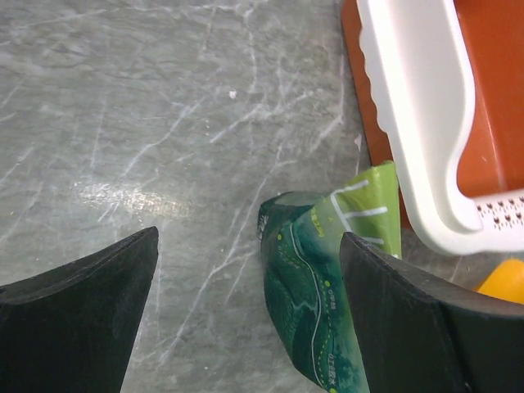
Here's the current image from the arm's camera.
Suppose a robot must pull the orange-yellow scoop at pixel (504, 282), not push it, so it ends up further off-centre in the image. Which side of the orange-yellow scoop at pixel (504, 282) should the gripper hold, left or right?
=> right
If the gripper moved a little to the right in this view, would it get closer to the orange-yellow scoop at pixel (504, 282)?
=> yes
